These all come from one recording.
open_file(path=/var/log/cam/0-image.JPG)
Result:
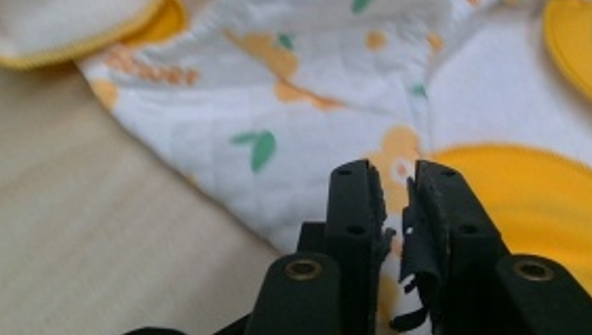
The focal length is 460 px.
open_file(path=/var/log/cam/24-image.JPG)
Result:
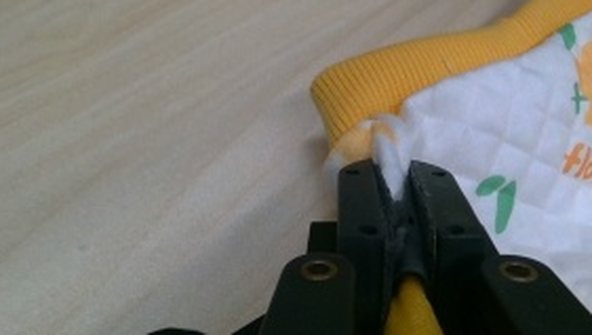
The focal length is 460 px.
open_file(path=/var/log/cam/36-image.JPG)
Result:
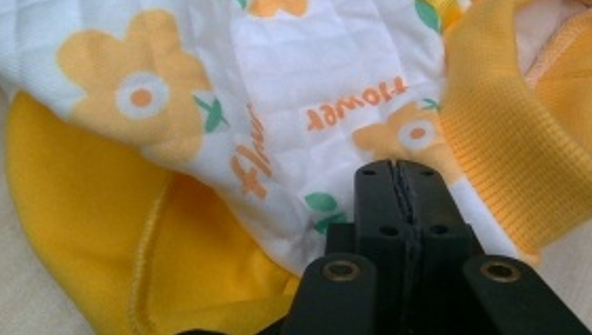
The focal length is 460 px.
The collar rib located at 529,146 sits 8.4 centimeters from the camera.
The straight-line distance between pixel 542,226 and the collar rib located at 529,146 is 1.7 centimeters.
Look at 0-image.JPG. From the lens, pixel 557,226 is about 12.2 centimeters away.
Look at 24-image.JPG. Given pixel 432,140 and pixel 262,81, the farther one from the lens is pixel 262,81.
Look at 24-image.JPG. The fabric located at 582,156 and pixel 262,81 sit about 9.4 centimeters from each other.
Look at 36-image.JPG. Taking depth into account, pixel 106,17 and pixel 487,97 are 7.4 centimeters apart.
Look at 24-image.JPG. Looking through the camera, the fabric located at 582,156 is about 10.8 centimeters away.
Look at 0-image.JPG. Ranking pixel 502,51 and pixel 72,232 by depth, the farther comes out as pixel 502,51.
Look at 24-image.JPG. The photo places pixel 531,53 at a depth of 11.1 centimeters.
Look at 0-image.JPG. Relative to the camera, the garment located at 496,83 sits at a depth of 16.0 centimeters.
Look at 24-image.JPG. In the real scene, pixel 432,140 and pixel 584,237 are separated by 4.6 centimeters, point to point.
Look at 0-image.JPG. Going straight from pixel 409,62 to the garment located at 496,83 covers 3.3 centimeters.
